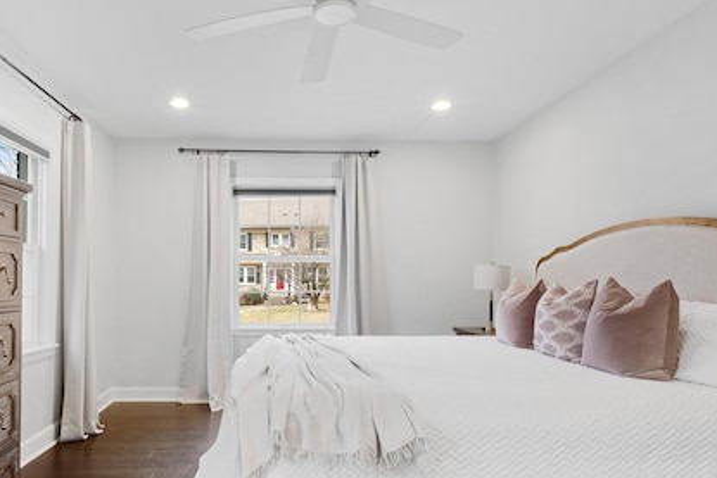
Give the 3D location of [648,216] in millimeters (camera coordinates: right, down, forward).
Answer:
(1611, -106, 3059)

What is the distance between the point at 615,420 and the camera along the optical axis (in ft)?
5.58

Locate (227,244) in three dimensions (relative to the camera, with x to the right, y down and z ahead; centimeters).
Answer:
(-125, 6, 445)

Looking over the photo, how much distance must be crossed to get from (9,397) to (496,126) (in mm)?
4171

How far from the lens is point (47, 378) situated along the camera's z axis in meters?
3.08

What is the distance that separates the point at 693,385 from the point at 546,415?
0.78 metres

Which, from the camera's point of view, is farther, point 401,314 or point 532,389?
point 401,314

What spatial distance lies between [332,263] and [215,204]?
4.21ft

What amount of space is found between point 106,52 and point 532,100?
3019 mm

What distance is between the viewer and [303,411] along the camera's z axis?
1.51 m

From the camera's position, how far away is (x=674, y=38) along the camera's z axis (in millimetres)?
2924

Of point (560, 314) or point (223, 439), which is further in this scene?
point (560, 314)

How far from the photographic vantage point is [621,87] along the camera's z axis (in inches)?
130

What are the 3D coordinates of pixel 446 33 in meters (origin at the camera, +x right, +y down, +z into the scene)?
(0.37, -0.91, 2.37)

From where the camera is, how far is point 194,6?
2440 mm

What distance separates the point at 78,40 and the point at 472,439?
2.84 m

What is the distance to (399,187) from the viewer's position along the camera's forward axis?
16.0ft

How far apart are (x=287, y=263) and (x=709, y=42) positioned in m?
3.49

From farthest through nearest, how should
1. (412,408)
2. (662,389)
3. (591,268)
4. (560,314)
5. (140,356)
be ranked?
(140,356) → (591,268) → (560,314) → (662,389) → (412,408)

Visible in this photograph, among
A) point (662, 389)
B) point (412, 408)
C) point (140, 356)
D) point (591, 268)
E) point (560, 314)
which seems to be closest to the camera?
point (412, 408)

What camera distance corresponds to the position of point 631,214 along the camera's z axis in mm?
3196

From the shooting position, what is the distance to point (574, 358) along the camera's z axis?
2545 millimetres
